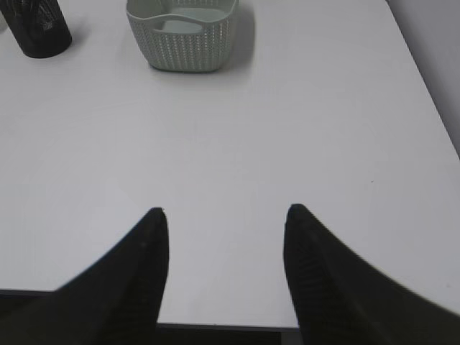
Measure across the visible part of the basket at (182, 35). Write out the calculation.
Real span ≈ 13.8 cm
Edge pixels: (134, 35), (234, 35)
Span in pixels = 234 − 134 = 100 px
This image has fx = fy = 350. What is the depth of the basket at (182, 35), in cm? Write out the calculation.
Depth = focal length × real span / span in pixels = 350 × 13.8 / 100 = 48.3 cm
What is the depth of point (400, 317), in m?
0.062
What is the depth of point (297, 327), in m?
0.306
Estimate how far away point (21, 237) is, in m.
0.362
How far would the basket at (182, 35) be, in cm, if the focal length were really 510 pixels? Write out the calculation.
Depth = focal length × real span / span in pixels = 510 × 13.8 / 100 = 70.4 cm
